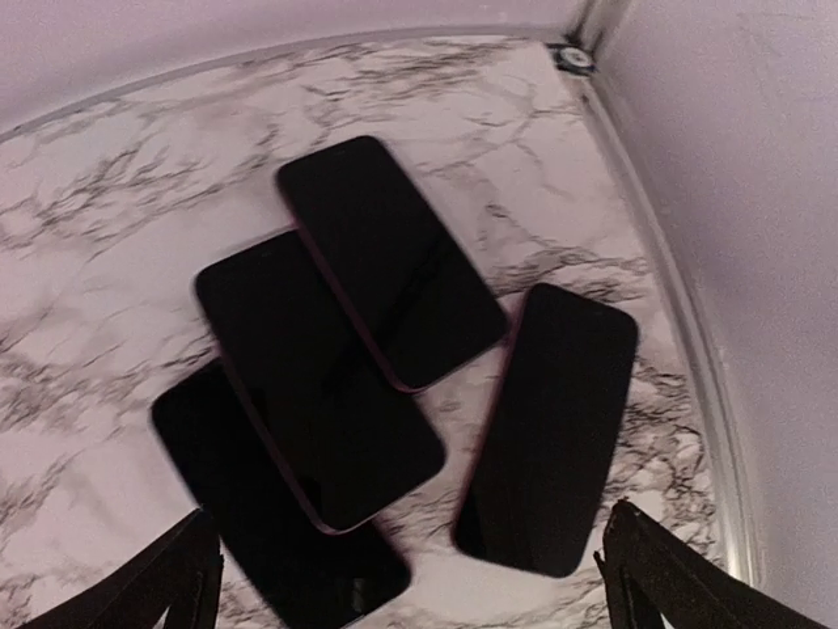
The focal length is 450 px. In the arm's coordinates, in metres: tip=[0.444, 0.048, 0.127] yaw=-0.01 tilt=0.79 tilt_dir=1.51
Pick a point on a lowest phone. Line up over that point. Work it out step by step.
Lowest phone: at (249, 524)
Spot straight below the gripper: (398, 502)
Error right in the image ≈ -0.071 m
Error up in the image ≈ -0.014 m
Image right, in the arm's axes = (cos(yaw), sin(yaw)) = (cos(-0.01), sin(-0.01)) = (1.000, -0.010)
Image up, in the arm's axes = (-sin(yaw), cos(yaw)) = (0.010, 1.000)
Move = error right × image right + error up × image up = -0.071 × (1.000, -0.010) + (-0.014) × (0.010, 1.000) = (-0.071, -0.013) m
Target = tip + move = (0.444, 0.048) + (-0.071, -0.013) = (0.373, 0.035) m
Length of the move = √((-0.071)² + (-0.013)²) = 0.072 m
Already lined up (within 0.02 m)? 0.072 ≥ 0.02, so no
